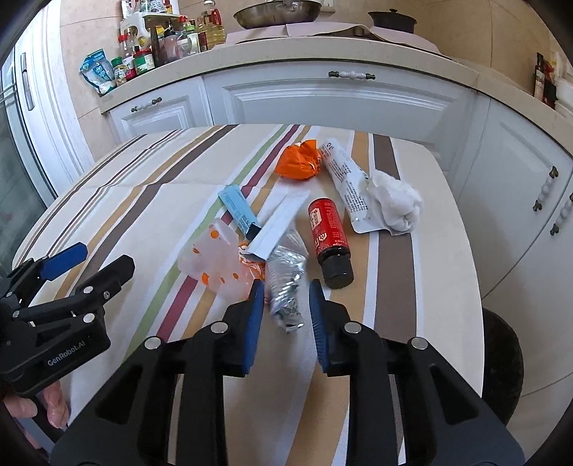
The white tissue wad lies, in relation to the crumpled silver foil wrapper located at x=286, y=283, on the right side of it in the image.
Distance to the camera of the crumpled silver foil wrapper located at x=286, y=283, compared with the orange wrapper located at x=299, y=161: closer.
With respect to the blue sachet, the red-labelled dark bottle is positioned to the right in the frame.
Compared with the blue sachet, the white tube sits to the right in the photo.
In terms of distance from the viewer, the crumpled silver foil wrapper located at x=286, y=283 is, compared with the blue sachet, closer.
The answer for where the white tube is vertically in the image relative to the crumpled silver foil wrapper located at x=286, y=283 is up.
